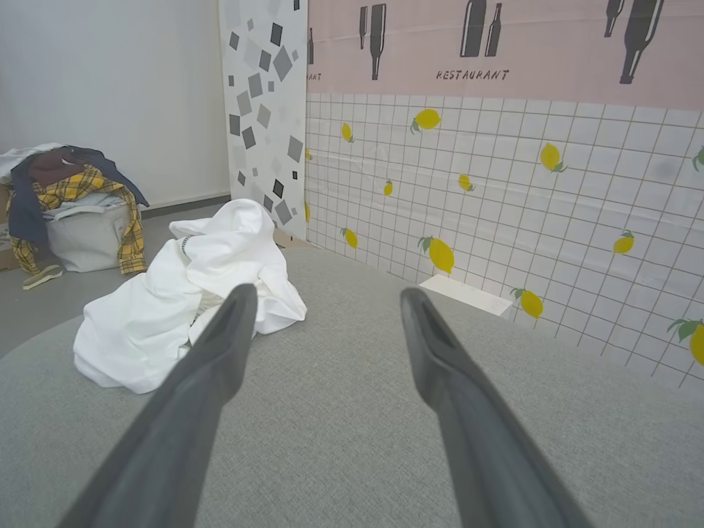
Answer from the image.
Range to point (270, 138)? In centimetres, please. 139.2
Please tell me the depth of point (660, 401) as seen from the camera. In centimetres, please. 35.5
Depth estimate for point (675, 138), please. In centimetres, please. 68.9
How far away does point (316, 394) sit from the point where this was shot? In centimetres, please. 32.8
